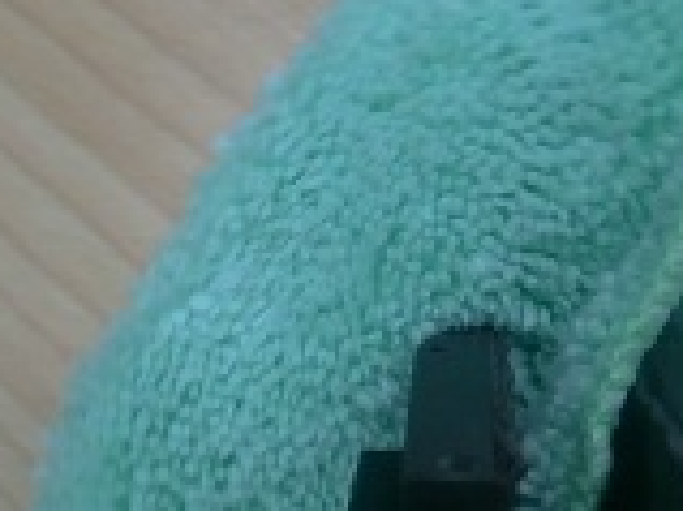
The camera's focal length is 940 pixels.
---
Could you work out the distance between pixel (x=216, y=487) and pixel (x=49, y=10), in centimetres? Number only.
10.9
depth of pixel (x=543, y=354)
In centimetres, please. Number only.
9.4
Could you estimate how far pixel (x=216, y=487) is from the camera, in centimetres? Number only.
9.7
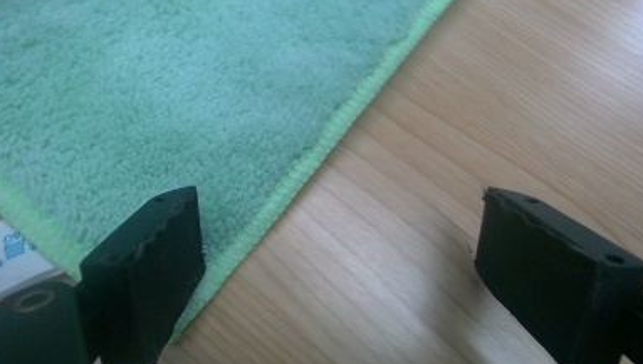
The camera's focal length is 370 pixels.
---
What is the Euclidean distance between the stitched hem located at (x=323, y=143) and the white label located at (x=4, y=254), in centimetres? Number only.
9.7
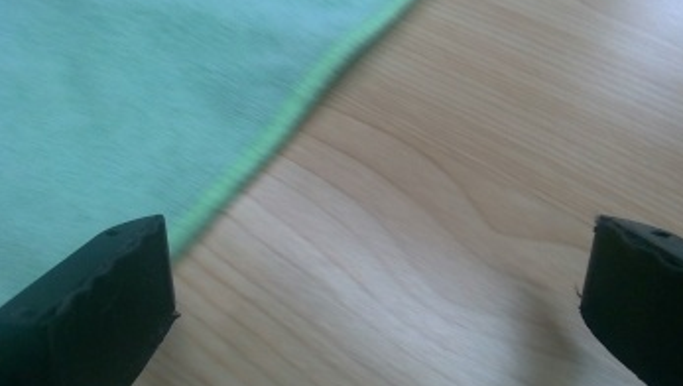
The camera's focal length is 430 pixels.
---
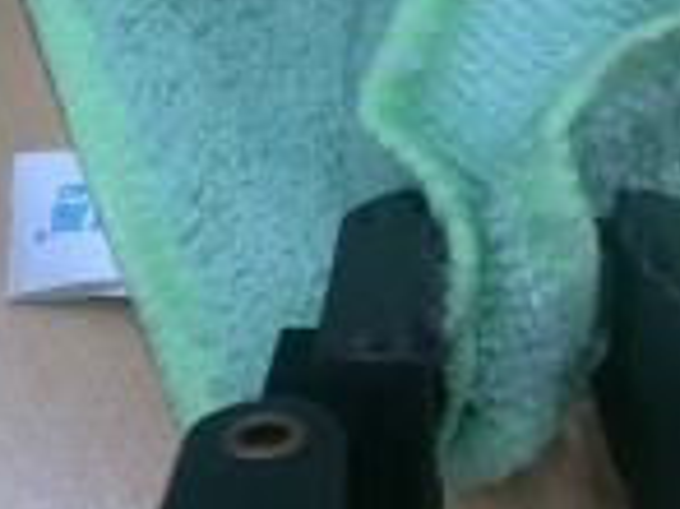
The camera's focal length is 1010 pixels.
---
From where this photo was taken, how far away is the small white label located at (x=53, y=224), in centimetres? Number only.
14.0
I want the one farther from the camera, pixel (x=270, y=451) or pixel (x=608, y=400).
pixel (x=608, y=400)
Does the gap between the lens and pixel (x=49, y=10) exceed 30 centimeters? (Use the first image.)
No
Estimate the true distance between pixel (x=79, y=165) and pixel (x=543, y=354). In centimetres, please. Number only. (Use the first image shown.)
9.1
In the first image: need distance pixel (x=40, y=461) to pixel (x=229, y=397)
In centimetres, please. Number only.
4.8
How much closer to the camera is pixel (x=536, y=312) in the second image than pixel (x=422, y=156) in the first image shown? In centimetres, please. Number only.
3.1
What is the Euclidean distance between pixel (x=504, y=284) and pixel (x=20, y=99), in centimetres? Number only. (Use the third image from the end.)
13.8
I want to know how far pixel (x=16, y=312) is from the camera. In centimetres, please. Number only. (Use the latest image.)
13.9
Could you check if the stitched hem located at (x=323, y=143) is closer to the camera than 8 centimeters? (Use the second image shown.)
No
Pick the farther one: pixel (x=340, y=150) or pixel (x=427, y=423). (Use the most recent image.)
pixel (x=340, y=150)
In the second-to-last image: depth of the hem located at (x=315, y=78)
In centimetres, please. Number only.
14.9
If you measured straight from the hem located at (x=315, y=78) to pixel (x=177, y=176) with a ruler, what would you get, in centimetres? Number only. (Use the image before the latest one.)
5.7
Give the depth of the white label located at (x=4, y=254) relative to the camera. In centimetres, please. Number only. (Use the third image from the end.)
10.0
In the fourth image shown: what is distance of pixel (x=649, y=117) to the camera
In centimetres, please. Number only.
8.8
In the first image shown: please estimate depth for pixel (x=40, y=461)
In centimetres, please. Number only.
13.4
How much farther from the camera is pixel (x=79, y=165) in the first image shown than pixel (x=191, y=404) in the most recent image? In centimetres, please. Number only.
5.3
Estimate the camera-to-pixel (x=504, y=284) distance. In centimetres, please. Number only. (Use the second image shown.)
8.2
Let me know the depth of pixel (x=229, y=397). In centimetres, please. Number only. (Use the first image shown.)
10.0
